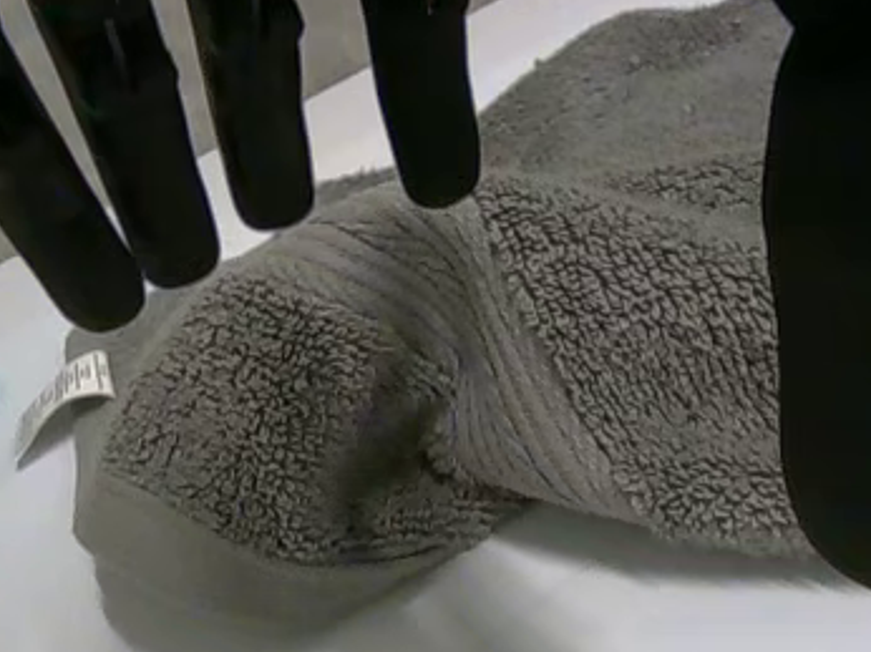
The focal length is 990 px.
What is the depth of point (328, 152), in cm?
53.8
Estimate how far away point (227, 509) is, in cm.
21.3
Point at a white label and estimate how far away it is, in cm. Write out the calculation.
Position in the image: (84, 381)
Edge pixels: (17, 428), (107, 368)
Apparent size = √((107 − 17)² + (428 − 368)²) = 108 px
True size ≈ 4.1 cm
Depth = focal length × true size / apparent size = 990 × 4.1 / 108 = 37.6 cm
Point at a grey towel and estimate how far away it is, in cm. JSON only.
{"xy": [398, 376], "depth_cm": 20.9}
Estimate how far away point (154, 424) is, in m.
0.212
